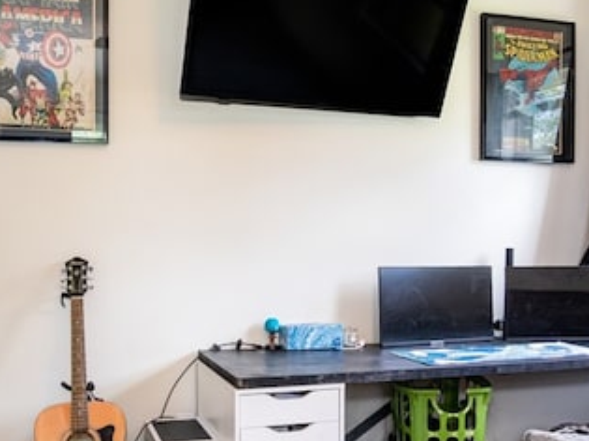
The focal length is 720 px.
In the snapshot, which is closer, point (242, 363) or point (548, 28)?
point (242, 363)

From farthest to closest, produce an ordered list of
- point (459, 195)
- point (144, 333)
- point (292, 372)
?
point (459, 195) > point (144, 333) > point (292, 372)

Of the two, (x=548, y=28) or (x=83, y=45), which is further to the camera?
(x=548, y=28)

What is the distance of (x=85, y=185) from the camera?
8.76 feet

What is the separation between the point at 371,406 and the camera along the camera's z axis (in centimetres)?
299

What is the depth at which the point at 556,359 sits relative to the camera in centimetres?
261

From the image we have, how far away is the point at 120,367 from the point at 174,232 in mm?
548

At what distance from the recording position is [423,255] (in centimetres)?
313

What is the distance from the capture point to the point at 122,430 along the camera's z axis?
2.46 m

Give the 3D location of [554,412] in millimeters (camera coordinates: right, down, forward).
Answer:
(1188, 881, 3293)

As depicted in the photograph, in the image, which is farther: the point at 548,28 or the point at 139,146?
the point at 548,28

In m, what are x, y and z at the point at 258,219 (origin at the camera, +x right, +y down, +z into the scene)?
(-0.14, 0.00, 2.89)

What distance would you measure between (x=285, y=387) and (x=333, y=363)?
278 mm

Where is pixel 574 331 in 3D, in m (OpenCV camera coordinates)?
(1.19, 0.48, 3.07)

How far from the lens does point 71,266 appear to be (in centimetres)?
254

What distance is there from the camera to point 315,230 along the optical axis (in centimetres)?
297

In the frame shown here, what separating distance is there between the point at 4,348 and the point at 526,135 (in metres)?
2.37

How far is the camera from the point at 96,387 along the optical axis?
2.65 m

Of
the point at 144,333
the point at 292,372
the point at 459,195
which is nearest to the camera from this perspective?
the point at 292,372

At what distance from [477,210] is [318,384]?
1319 mm

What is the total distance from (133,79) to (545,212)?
1927mm

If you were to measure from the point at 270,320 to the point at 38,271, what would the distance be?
881 millimetres

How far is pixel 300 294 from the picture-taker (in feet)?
9.62
